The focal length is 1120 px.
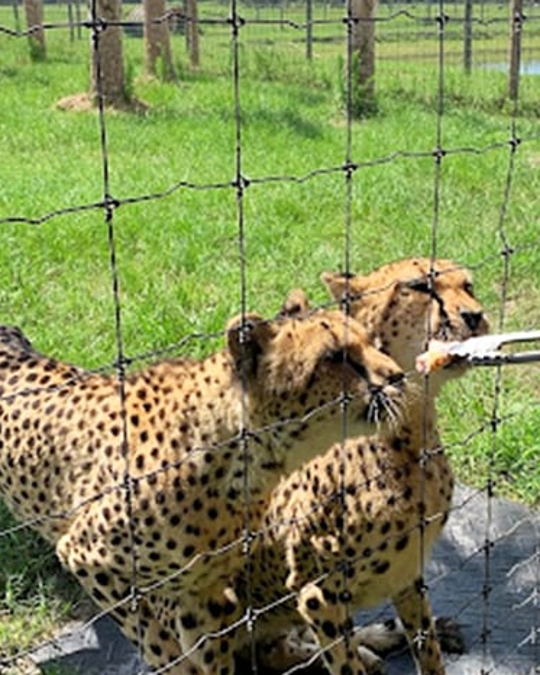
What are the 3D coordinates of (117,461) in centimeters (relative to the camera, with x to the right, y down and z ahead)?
(-34, 28, 256)

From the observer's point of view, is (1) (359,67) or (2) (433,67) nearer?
(1) (359,67)

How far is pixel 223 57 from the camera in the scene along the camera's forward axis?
18.1m

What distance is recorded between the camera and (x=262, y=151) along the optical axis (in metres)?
9.13

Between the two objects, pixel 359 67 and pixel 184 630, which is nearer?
pixel 184 630

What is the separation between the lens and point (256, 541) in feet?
8.38

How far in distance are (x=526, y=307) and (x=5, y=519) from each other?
288cm

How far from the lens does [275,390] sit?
2.25 m

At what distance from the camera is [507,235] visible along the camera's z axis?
640 cm

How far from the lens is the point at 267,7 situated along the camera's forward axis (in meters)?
17.9

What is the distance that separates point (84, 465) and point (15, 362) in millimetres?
481

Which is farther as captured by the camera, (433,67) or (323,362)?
(433,67)

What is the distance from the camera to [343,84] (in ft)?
38.6

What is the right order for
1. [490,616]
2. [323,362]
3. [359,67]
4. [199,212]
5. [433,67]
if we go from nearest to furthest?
[323,362] → [490,616] → [199,212] → [359,67] → [433,67]

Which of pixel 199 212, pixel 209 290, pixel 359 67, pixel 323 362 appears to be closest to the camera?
pixel 323 362

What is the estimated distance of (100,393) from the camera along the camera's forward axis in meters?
2.78

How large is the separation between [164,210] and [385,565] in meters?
4.99

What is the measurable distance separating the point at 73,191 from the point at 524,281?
3.43 metres

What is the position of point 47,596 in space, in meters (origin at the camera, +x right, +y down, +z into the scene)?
(-0.63, 0.73, 3.21)

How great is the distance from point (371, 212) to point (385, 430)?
484 centimetres

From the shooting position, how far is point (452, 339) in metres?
2.50

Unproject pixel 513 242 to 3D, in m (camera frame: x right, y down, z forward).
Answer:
(1.38, -0.54, 6.36)

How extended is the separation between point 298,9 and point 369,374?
1561cm
